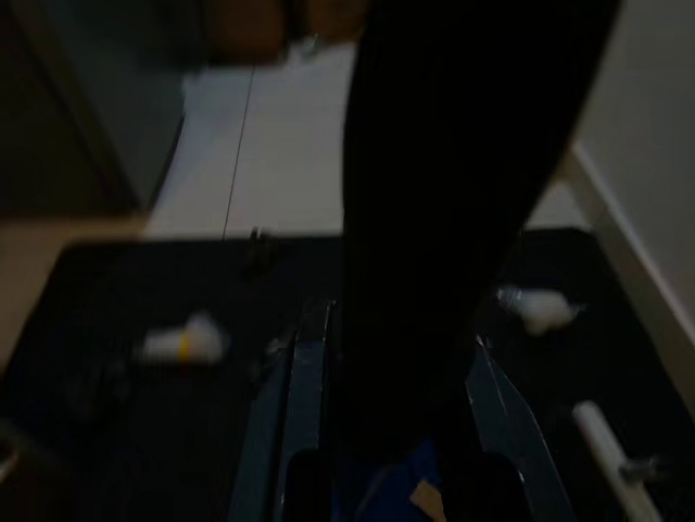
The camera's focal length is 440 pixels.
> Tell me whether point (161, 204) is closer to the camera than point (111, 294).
no
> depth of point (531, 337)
The camera is 0.82 meters from point (531, 337).
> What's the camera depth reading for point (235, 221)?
Depth: 1.01 meters.
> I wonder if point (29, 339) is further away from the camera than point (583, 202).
no
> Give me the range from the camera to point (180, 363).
The depth is 0.78 meters.
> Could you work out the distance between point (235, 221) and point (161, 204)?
Close to 0.20 meters.
